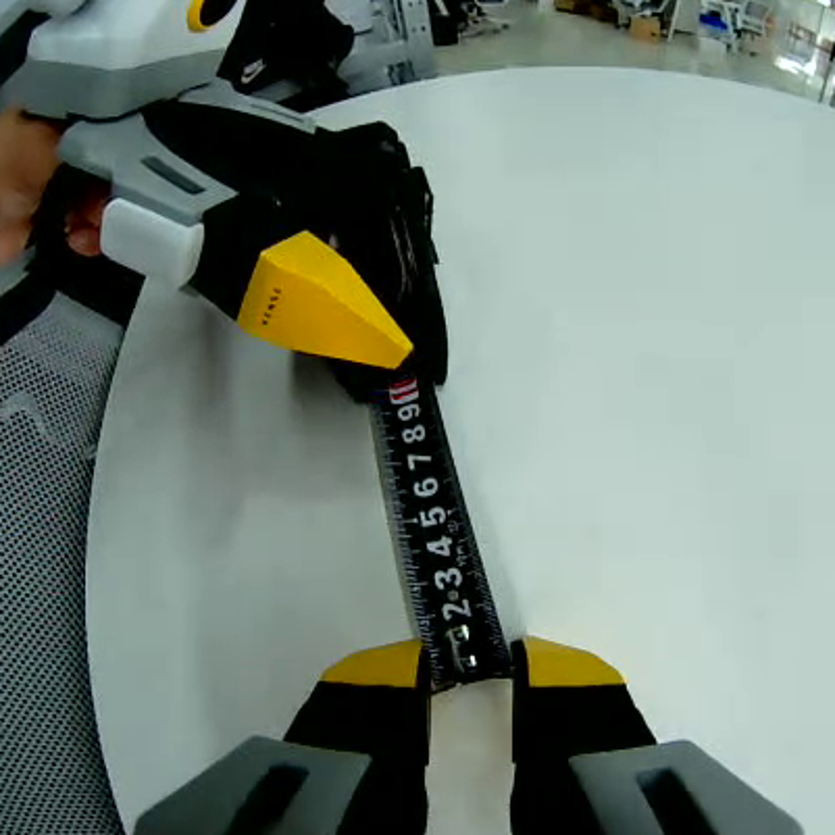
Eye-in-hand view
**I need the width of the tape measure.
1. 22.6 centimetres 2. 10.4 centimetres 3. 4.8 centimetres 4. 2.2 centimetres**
4.

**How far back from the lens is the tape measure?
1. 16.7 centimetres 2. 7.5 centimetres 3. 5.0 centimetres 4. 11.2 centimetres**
4.

